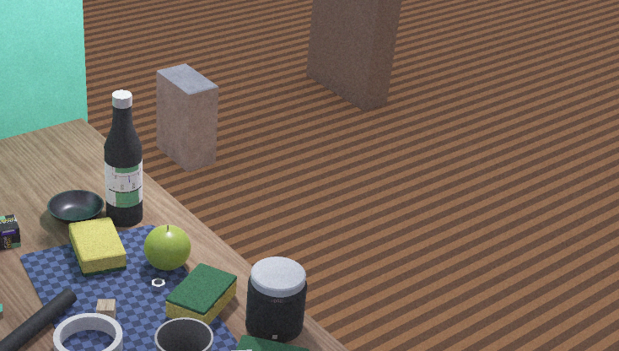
point (x=51, y=329) z-depth (centimeters)	135
the sponge seen at (x=201, y=294) depth (from camera) (centimeters)	138
point (x=601, y=342) z-depth (centimeters)	256
d(point (x=601, y=342), point (x=251, y=323)) (centimeters)	152
less depth (point (x=37, y=342) vs point (x=59, y=140))	point (x=37, y=342)
